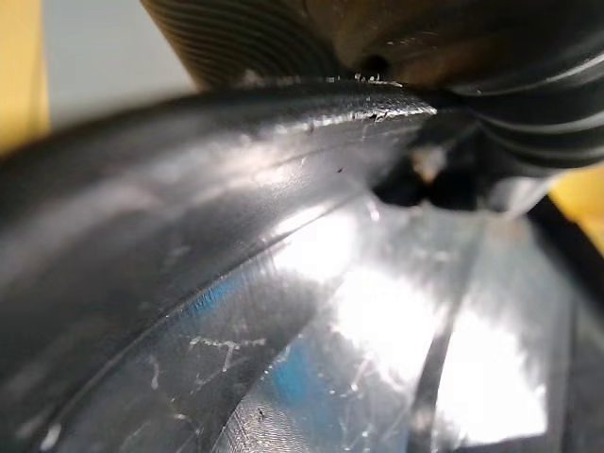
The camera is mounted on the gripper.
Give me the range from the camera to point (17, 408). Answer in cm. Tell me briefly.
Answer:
Measured from the camera, point (17, 408) is 5.0cm away.
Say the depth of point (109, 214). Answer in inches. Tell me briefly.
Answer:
Looking through the camera, point (109, 214) is about 1.7in away.
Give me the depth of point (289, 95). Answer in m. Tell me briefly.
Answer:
The estimated depth of point (289, 95) from the camera is 0.048m.
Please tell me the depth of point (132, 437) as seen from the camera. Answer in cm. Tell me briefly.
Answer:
Looking through the camera, point (132, 437) is about 6.0cm away.
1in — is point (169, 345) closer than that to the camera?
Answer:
No.
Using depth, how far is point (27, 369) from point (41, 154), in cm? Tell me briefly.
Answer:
The estimated distance from point (41, 154) to point (27, 369) is 3.9cm.
